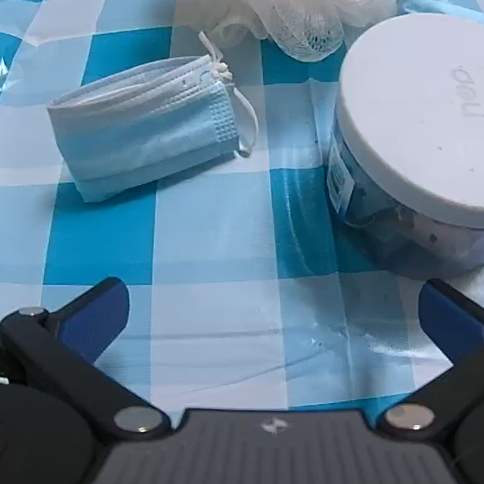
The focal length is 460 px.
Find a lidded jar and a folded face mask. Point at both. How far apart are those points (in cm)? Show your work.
Lidded jar: at (452, 130), depth: about 15.4 cm
Folded face mask: at (149, 130), depth: about 20.0 cm
Offset across the image: about 11.8 cm
Depth offset = 20.0 - 15.4 = 4.6 cm
Total distance = sqrt(offset across the image^2 + depth offset^2) = sqrt(11.8^2 + 4.6^2) = 12.7 cm
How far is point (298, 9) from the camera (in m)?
0.20
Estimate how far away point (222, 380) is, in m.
0.17
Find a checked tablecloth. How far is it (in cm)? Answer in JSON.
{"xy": [217, 254], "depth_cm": 20.5}
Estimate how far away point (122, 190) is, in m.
0.22
